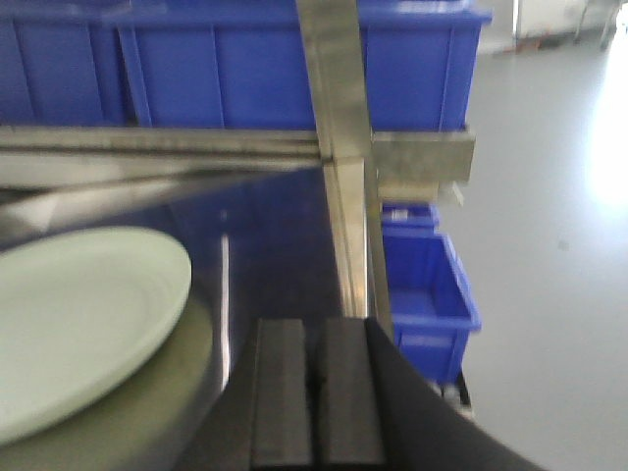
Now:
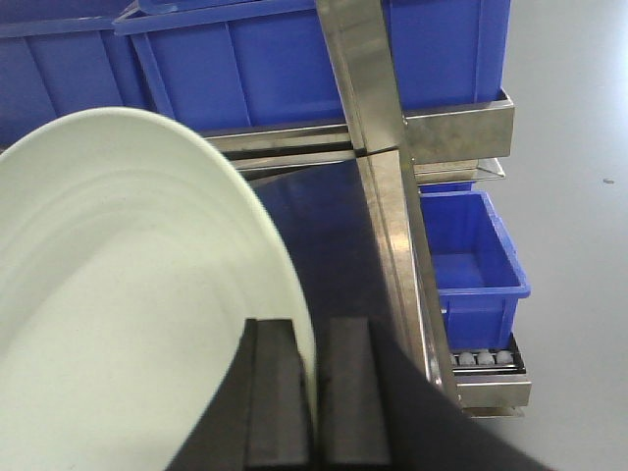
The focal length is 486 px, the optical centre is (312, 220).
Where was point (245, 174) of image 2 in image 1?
[213, 171]
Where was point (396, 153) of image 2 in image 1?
[362, 162]
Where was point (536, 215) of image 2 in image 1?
[492, 267]
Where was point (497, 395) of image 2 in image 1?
hidden
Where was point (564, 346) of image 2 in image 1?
[511, 394]
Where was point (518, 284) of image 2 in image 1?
[470, 317]
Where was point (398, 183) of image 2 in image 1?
[360, 189]
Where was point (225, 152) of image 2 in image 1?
[194, 151]
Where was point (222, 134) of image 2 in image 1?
[195, 134]
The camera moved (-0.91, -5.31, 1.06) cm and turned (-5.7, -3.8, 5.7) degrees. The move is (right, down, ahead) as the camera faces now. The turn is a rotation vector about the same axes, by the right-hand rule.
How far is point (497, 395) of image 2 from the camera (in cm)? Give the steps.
Same point in image 1: hidden, so can't triangulate
Depth by eye ≈ 92.5 cm
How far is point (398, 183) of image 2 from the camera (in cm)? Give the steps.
Same point in image 1: (360, 189)
Lens distortion: small
With the camera's turn undone = (360, 189) rotated by (5.7, 3.8, -5.7) degrees = (388, 133)
Disparity in y = 133 − 183 = -50 px
Pixels from centre = 133 − 220 = -87 px
Depth = (focal length × move down − pixels from centre × move ahead) ÷ disparity = (486 × (-5.31) − (-87) × 1.06) ÷ (-50) = (-2580.66 − (-92.22)) ÷ (-50) = -2488.44 ÷ (-50) = 49.8 cm
